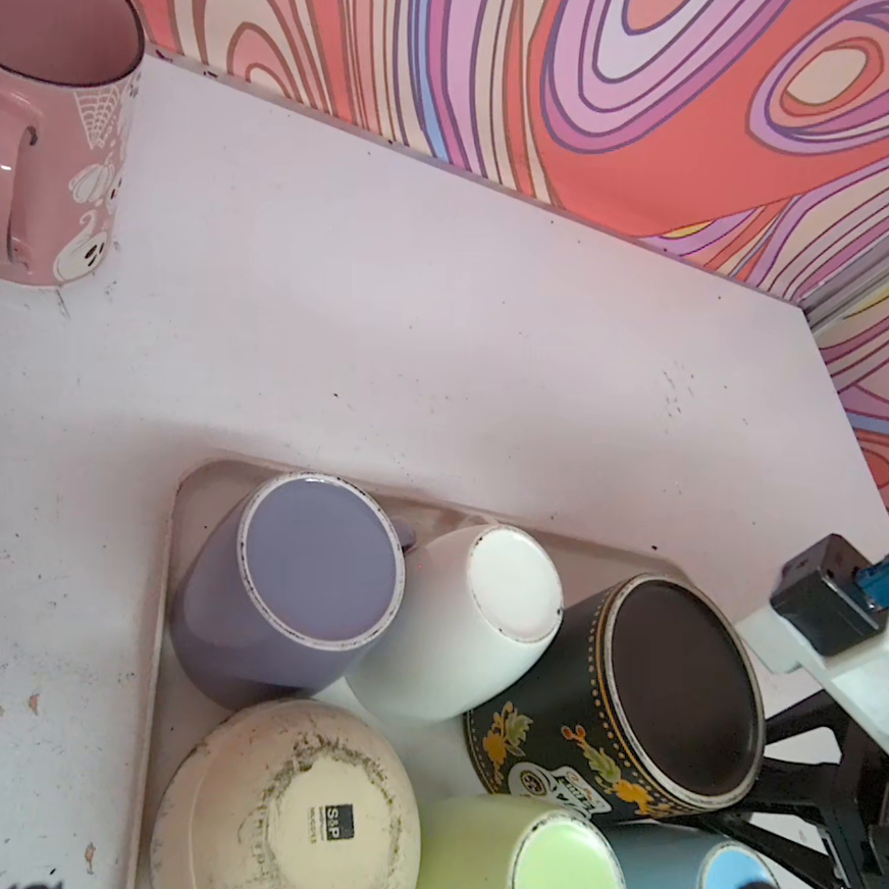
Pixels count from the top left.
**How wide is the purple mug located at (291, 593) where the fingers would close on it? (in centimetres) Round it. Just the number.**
7

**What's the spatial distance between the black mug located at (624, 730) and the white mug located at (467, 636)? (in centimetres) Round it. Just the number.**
7

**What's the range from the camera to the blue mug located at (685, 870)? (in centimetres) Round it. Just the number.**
29

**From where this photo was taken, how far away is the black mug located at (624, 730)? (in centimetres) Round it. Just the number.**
29

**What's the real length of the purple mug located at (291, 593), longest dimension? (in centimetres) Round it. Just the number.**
11

